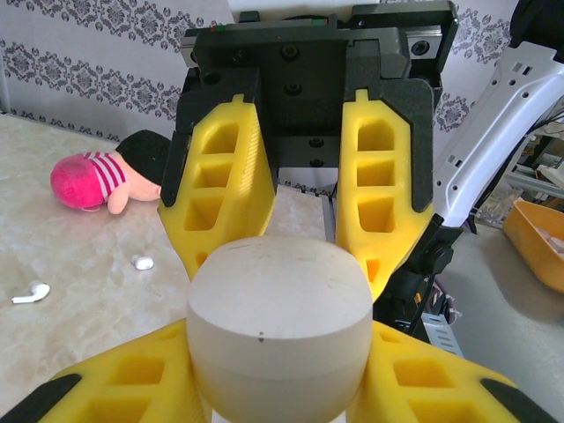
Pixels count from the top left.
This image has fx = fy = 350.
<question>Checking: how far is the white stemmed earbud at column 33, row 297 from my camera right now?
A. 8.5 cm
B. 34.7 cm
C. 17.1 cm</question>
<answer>B</answer>
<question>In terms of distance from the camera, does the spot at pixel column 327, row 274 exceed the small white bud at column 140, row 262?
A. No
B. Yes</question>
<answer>A</answer>
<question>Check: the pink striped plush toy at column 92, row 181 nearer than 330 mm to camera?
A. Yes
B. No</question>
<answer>B</answer>
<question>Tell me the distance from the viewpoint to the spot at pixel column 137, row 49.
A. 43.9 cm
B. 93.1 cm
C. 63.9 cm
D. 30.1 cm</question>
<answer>C</answer>
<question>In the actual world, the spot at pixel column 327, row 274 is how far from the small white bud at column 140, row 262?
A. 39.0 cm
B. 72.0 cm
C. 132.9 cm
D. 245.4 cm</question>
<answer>A</answer>
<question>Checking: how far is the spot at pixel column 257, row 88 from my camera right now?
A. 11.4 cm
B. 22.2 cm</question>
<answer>A</answer>
